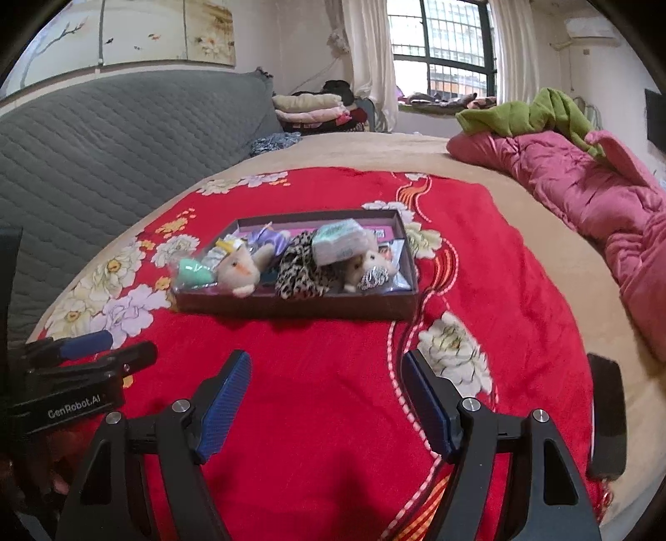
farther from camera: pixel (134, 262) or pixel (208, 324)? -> pixel (134, 262)
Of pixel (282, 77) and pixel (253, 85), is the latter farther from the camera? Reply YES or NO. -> NO
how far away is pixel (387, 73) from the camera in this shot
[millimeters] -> 1808mm
